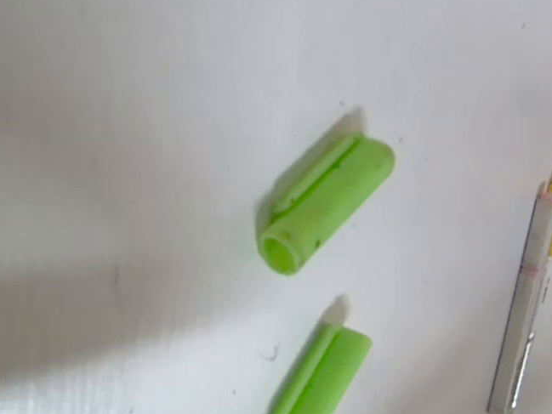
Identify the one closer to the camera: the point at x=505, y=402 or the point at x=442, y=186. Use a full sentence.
When the point at x=505, y=402 and the point at x=442, y=186 are compared by distance to the camera, the closer is the point at x=442, y=186.
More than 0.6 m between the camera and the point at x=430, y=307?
Nope.
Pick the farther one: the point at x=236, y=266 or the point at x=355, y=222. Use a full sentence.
Out of the point at x=236, y=266 and the point at x=355, y=222, the one further from the camera is the point at x=355, y=222.
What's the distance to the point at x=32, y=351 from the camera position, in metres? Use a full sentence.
Measured from the camera, the point at x=32, y=351 is 0.081 m away.
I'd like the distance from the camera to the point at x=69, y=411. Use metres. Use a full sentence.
The z-distance from the camera to the point at x=69, y=411 is 0.089 m.
